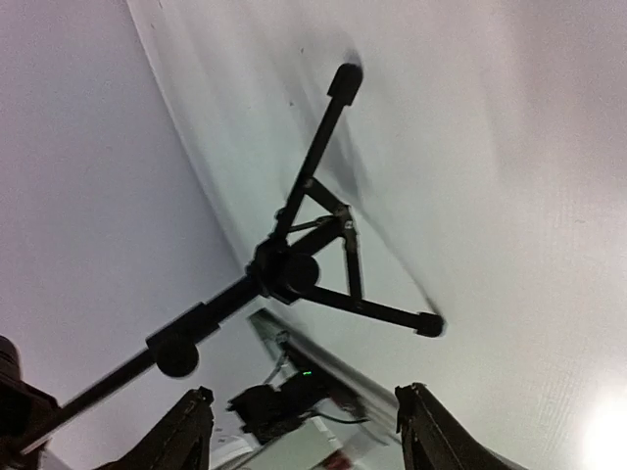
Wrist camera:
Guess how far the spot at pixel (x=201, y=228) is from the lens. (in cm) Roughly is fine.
57 cm
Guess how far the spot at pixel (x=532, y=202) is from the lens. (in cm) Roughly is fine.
12 cm
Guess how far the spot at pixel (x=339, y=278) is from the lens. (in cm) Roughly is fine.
32 cm
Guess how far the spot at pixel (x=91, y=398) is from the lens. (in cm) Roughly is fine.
14 cm
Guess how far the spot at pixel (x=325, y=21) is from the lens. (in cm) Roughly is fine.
16 cm
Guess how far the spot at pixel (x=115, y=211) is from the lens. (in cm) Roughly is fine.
48 cm
